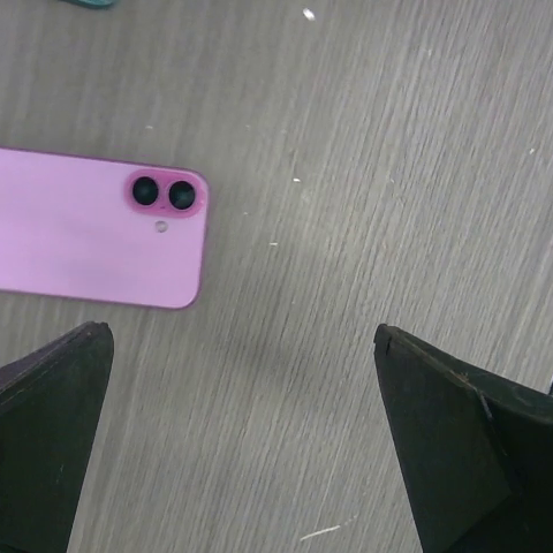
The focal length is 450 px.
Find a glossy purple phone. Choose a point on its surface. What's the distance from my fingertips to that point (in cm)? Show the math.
Where the fingertips would meet: at (243, 334), depth ≈ 14.9 cm
Glossy purple phone: at (2, 219), depth ≈ 22.3 cm
Ahead = object depth - fingertip depth = 22.3 - 14.9 = 7.4 cm
Right of the fingertips ≈ -12.1 cm
Down from the fingertips ≈ -4.8 cm
Total distance = √(ahead² + right² + down²) = √(7.4² + (-12.1)² + (-4.8)²) = 15.0 cm
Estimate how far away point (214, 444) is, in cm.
24.9
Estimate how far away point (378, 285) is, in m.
0.241
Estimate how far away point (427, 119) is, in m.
0.230
